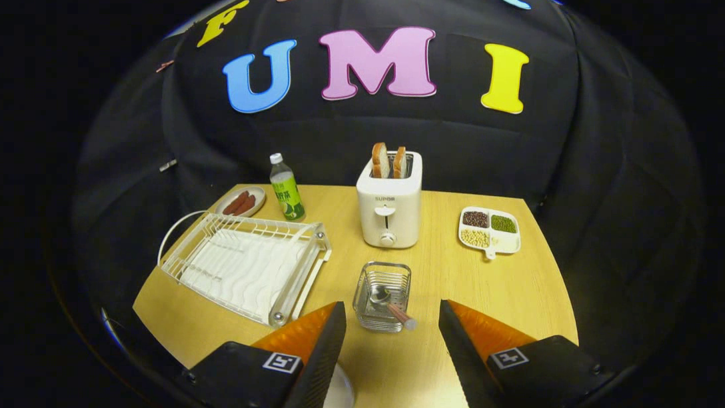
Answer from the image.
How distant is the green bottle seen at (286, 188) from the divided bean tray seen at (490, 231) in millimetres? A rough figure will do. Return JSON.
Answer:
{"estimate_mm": 481}
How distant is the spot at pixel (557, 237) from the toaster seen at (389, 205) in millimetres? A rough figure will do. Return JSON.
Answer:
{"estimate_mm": 817}
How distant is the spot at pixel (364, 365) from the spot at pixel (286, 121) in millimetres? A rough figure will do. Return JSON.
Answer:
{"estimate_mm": 792}
